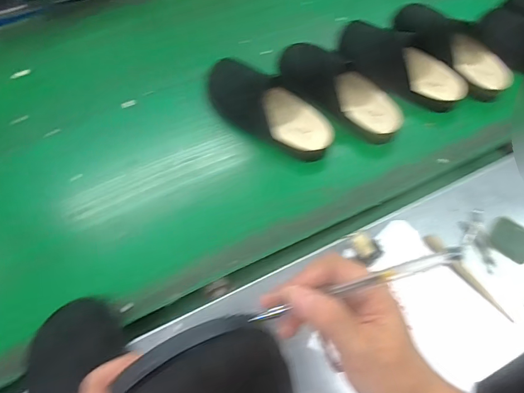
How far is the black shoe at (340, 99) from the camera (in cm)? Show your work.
Opposite edges: (282, 51), (399, 129)
True span across the view ≈ 26.5 cm
Apparent span = √((399 - 282)² + (129 - 51)²) = 141 px
Focal length ≈ 390 px
Depth = focal length · true span / apparent span = 390 · 26.5 / 141 = 73.3 cm
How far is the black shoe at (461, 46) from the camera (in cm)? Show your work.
Opposite edges: (405, 5), (505, 90)
True span across the view ≈ 26.5 cm
Apparent span = √((505 - 405)² + (90 - 5)²) = 131 px
Depth = focal length · true span / apparent span = 390 · 26.5 / 131 = 78.9 cm
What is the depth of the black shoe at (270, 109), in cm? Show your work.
Opposite edges: (207, 76), (333, 139)
True span across the view ≈ 25.6 cm
Apparent span = √((333 - 207)² + (139 - 76)²) = 141 px
Depth = focal length · true span / apparent span = 390 · 25.6 / 141 = 70.8 cm
